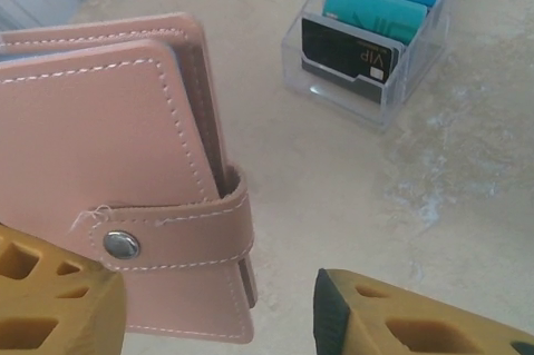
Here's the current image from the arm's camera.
(1) If your eyes travel down the frame, which of the teal credit card at (394,18) or the silver snap is the final one they meet?
Solution: the silver snap
(2) If the wrist rolled 180 degrees so the camera is upside down, would the silver snap show up to the left or right of the teal credit card at (394,18)?
Solution: right
(3) Loading items starting from the right side of the image, is the teal credit card at (394,18) loaded after or before the silver snap?
Solution: before
(4) If the silver snap is ranked as less distant from the camera than the teal credit card at (394,18), is that ranking correct or wrong?
Solution: correct
